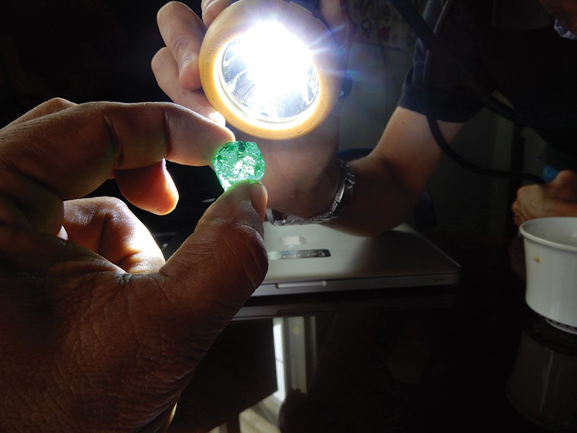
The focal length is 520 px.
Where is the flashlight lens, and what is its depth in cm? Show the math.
Pixel: (269, 74)
Edges: (237, 38), (303, 112)
Apparent size = sqrt((303 - 237)**2 + (112 - 38)**2) = 99 px
Actual size ~ 6.5 cm
Depth = focal length * actual size / apparent size = 520 * 6.5 / 99 = 34.1 cm
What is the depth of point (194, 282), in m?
0.251
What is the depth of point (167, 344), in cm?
24.6
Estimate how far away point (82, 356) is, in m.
0.235
